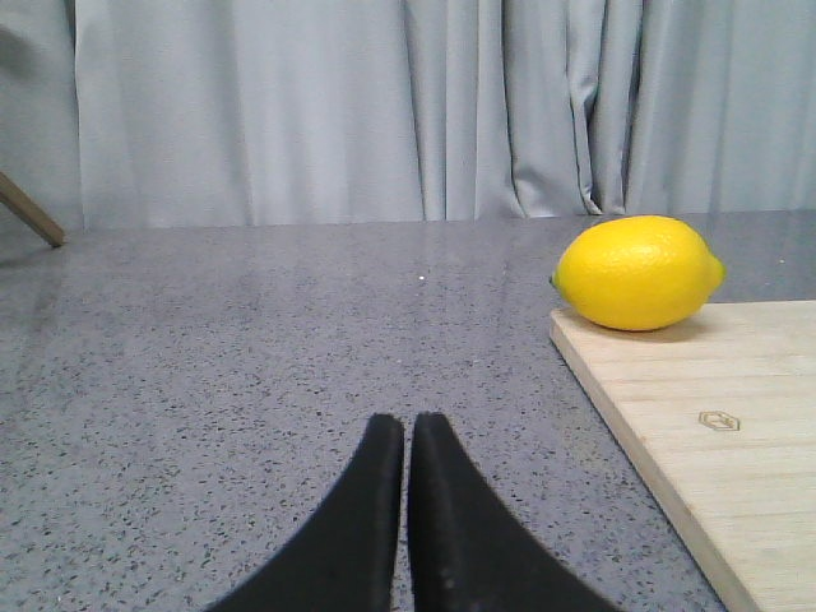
- What does the lemon measure across (cm)?
- ~7.4 cm
- what depth is the lemon at
I need it in cm.
- ~34.4 cm
